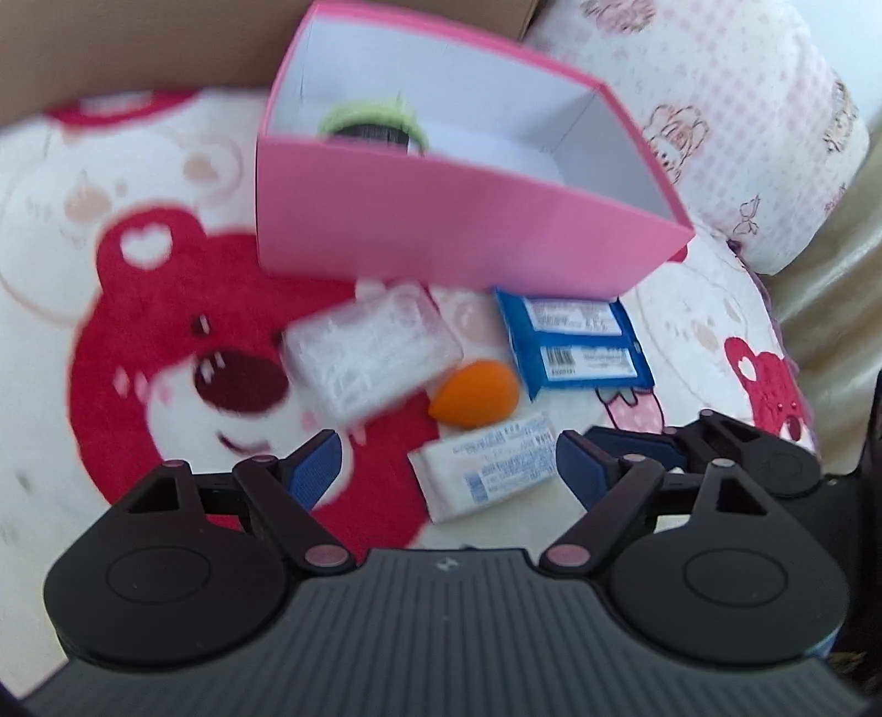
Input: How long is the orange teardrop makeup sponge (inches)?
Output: 2.2
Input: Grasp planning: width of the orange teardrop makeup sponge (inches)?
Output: 1.4
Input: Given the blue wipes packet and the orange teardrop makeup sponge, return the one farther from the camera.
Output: blue wipes packet
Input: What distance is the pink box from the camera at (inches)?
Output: 8.1
